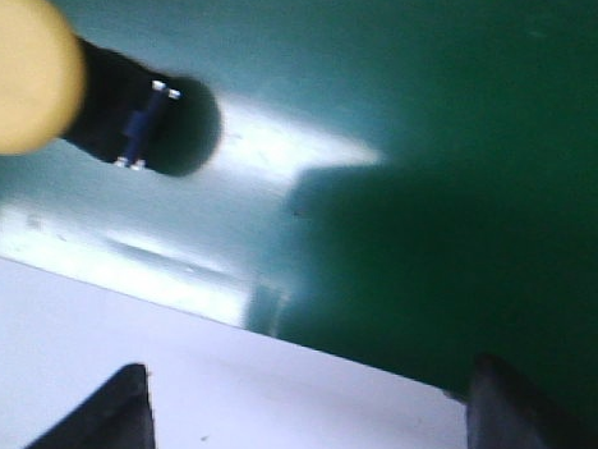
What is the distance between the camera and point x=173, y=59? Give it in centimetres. Around 21.1 cm.
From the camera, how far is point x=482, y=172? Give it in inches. Around 8.1 in.
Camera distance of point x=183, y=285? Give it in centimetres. Around 21.7 cm.
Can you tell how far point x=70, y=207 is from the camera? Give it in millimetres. Around 218 mm.
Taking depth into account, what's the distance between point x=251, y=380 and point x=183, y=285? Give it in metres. Around 0.089 m.
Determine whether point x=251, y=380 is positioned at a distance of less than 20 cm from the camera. No.
